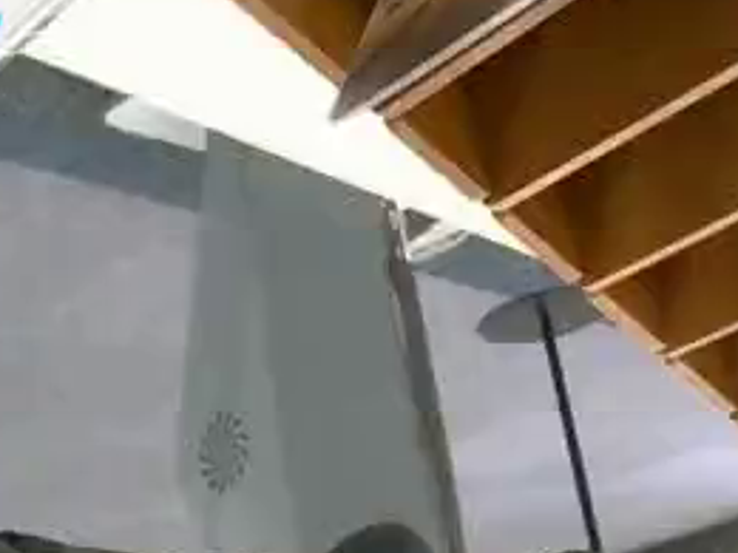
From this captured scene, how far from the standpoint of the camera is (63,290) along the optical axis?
225.1 centimetres

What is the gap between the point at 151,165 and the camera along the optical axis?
1896mm

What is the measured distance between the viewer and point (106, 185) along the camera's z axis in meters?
1.923

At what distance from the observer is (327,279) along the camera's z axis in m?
1.517

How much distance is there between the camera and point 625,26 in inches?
7.64

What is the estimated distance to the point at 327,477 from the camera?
4.552 ft

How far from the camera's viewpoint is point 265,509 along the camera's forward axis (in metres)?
1.360

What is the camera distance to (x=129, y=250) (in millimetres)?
2135
